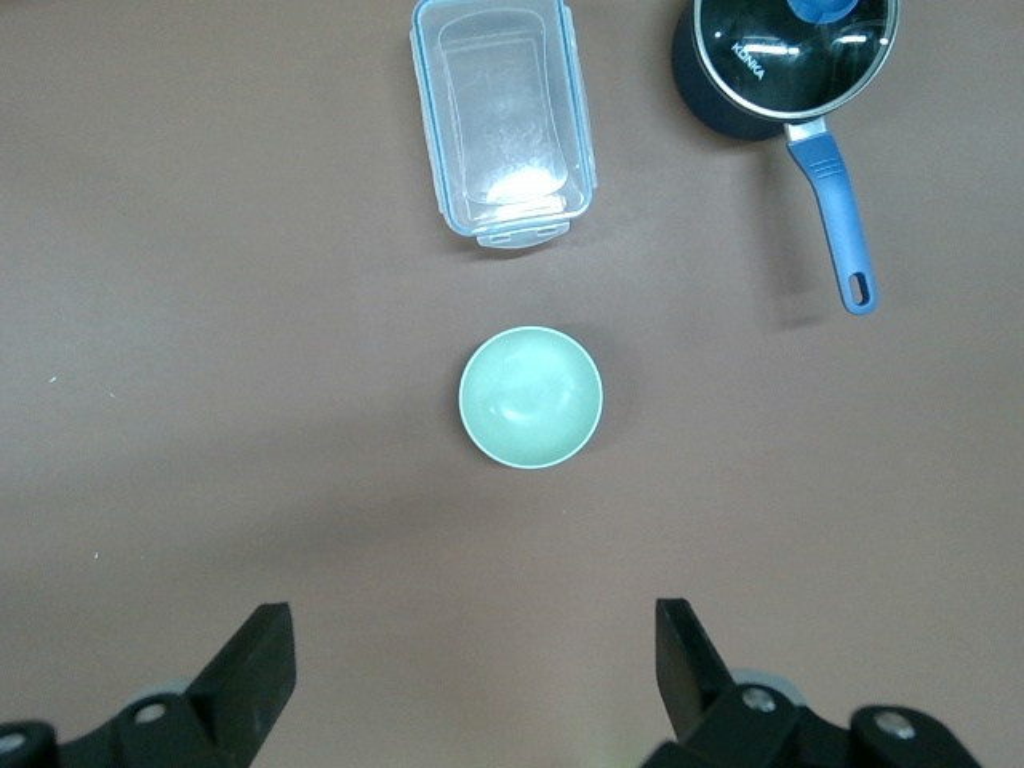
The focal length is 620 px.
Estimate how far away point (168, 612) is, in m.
0.65
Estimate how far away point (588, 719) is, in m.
0.67
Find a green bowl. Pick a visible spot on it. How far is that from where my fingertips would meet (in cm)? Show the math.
Where the fingertips would meet: at (475, 612), depth ≈ 16.4 cm
Green bowl: at (532, 399), depth ≈ 62.2 cm
Forward = object depth - fingertip depth = 62.2 - 16.4 = 45.8 cm
Right of the fingertips ≈ 2.7 cm
Down from the fingertips ≈ -4.7 cm
Straight-line distance = √(forward² + right² + down²) = √(45.8² + 2.7² + (-4.7)²) = 46.1 cm
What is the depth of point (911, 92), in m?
0.59
